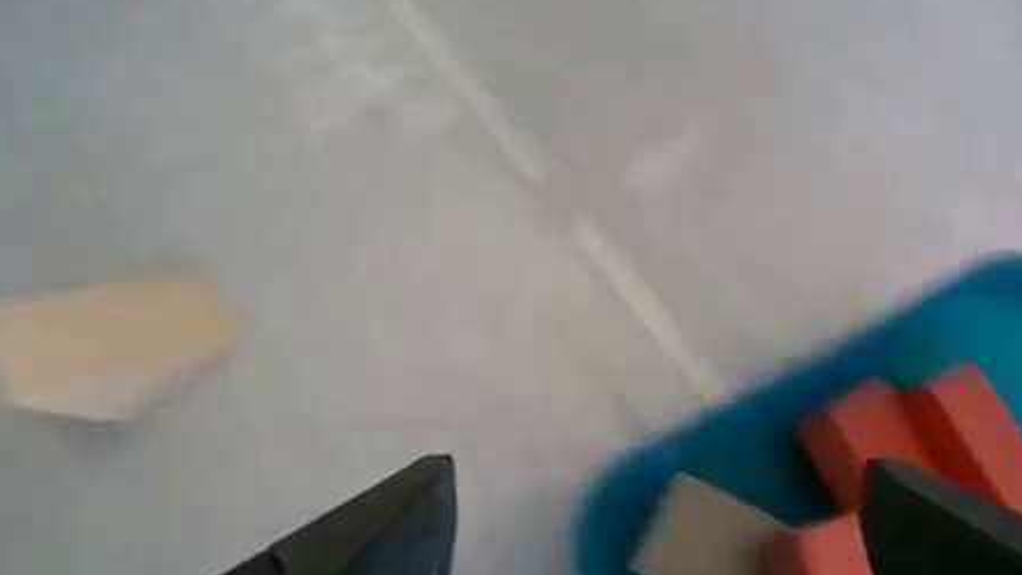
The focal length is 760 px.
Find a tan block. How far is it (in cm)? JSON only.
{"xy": [86, 351], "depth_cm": 19.4}
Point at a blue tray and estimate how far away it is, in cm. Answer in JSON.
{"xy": [1013, 318], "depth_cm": 17.9}
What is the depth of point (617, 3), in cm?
25.3
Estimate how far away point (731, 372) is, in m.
0.227
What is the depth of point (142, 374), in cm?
20.5
